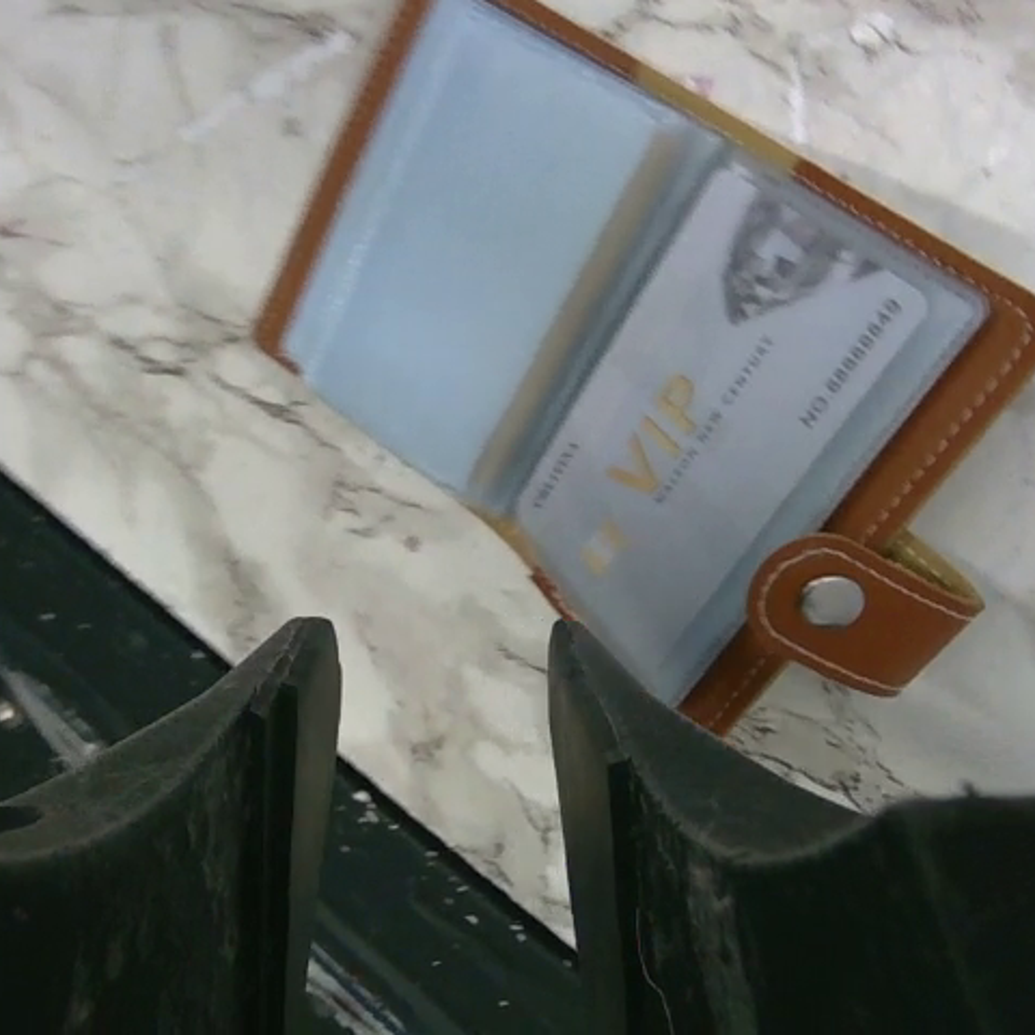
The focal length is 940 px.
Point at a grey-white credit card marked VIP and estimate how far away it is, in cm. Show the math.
Pixel: (794, 328)
Endpoints: (570, 598), (864, 226)
Apparent size = sqrt((864 - 570)^2 + (598 - 226)^2) = 474 px
Actual size ≈ 9.2 cm
Depth = focal length * actual size / apparent size = 940 * 9.2 / 474 = 18.2 cm
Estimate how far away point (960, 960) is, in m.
0.031
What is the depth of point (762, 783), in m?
0.082
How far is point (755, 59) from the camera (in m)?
0.182
